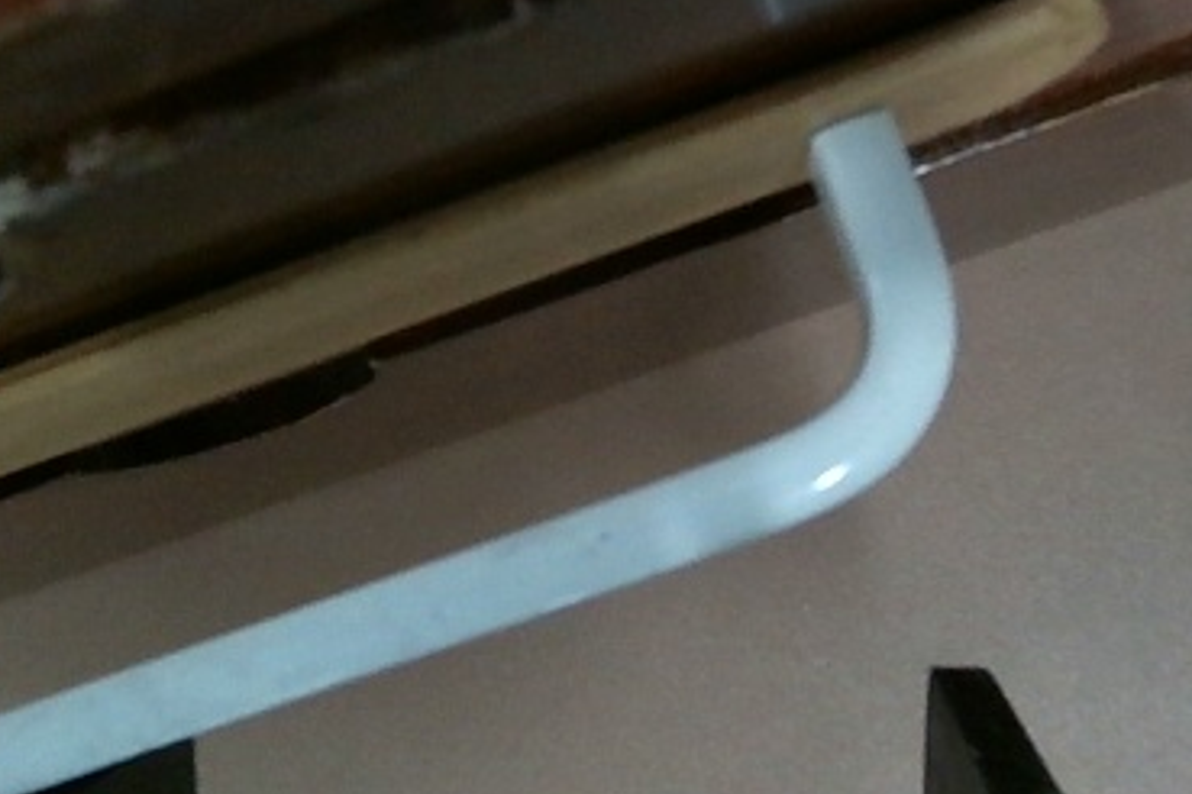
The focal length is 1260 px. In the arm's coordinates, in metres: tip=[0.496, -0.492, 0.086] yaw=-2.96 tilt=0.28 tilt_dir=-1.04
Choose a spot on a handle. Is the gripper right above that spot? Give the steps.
Handle: pixel (563, 556)
Spot straight below the gripper: (637, 642)
Offset right in the picture: about 0.011 m (measured parallel to the ground, though from here the point appears left of the landing spot)
Offset up in the picture: about 0.026 m
Picture right, in the arm's axes = (cos(yaw), sin(yaw)) = (cos(-2.96), sin(-2.96)) = (-0.984, -0.181)
Picture up, in the arm's axes = (-sin(yaw), cos(yaw)) = (0.181, -0.984)
Move = offset right * picture right + offset up * picture up = 0.011 * (-0.984, -0.181) + 0.026 * (0.181, -0.984) = (-0.006, -0.028) m
Target = tip + move = (0.496, -0.492) + (-0.006, -0.028) = (0.490, -0.520) m
Length of the move = sqrt((-0.006)^2 + (-0.028)^2) = 0.029 m
Lined up (within 0.02 m)? 0.029 >= 0.02, so no
